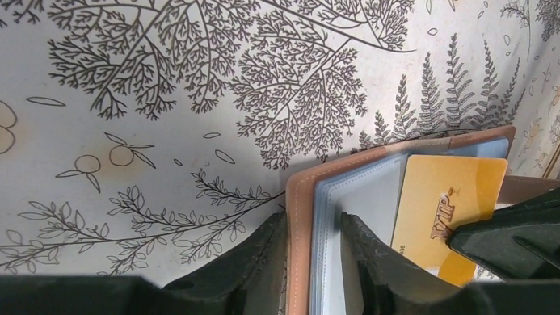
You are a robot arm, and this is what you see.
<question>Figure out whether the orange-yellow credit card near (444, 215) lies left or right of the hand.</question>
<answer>Hmm, right.</answer>
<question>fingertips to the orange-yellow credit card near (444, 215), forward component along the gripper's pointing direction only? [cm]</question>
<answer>Roughly 2.7 cm.</answer>
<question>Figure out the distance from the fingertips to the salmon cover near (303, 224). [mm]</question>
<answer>roughly 6 mm</answer>
